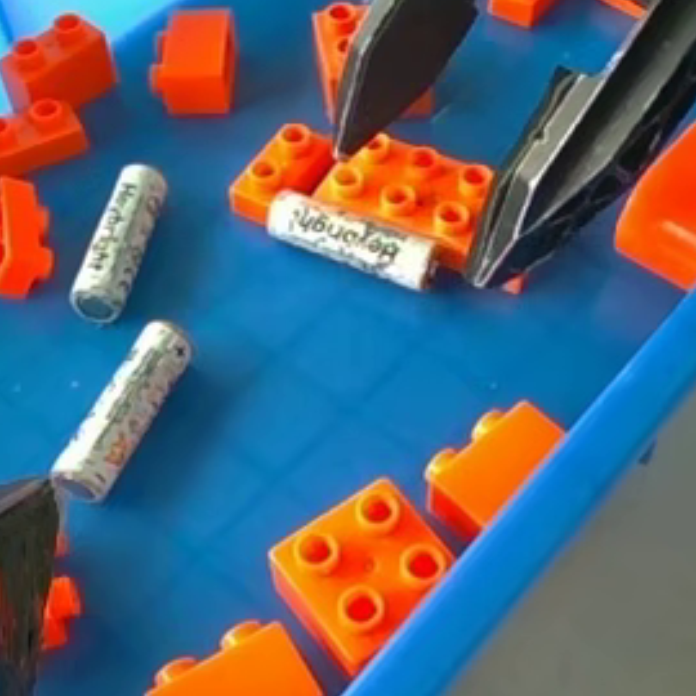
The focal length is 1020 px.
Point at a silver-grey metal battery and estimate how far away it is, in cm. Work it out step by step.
Pixel: (341, 235)
Edge pixels: (269, 212), (435, 269)
Size in pixels = √((435 - 269)² + (269 - 212)²) = 176 px
Actual size ≈ 4.4 cm
Distance from the camera = focal length × actual size / size in pixels = 1020 × 4.4 / 176 = 25.5 cm
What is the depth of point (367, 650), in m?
0.186
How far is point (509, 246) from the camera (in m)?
0.219
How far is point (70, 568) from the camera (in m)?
0.219
